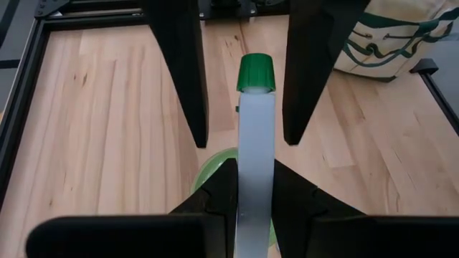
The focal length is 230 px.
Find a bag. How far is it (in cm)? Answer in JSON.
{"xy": [400, 26], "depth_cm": 32.3}
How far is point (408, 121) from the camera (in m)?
0.41
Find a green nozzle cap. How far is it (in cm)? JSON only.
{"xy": [257, 69], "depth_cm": 8.8}
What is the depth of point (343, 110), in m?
0.41
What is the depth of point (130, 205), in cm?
32.9
